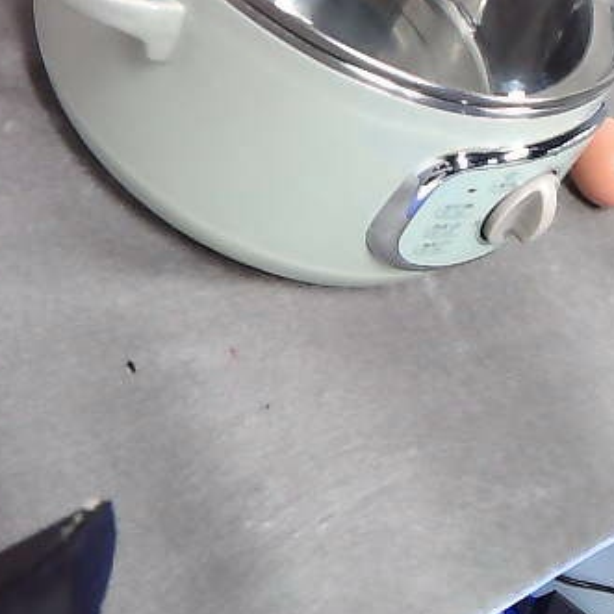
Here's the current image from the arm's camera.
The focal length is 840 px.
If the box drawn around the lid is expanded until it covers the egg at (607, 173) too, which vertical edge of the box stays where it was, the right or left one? Left.
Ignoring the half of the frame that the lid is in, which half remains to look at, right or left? Left.
